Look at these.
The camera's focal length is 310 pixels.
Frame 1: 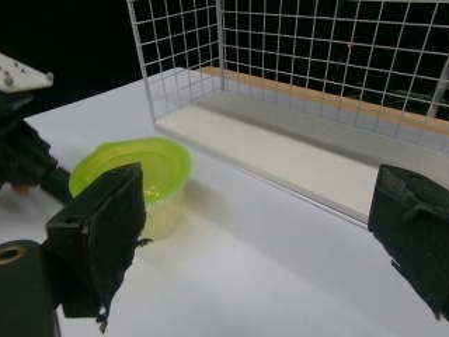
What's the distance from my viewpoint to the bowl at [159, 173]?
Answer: 0.296 m
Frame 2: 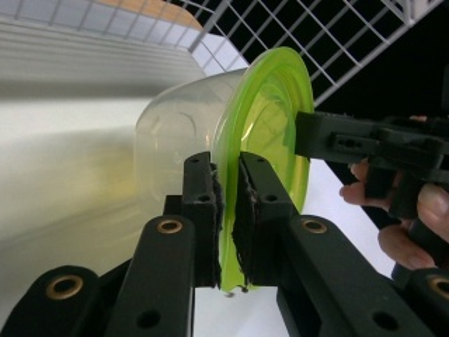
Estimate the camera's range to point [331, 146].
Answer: 0.178 m
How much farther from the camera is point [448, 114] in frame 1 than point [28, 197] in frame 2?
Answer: 0.285 m
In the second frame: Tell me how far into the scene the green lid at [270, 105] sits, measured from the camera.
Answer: 0.166 m
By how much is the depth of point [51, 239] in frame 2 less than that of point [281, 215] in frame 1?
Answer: 0.147 m
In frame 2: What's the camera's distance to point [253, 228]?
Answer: 0.077 m
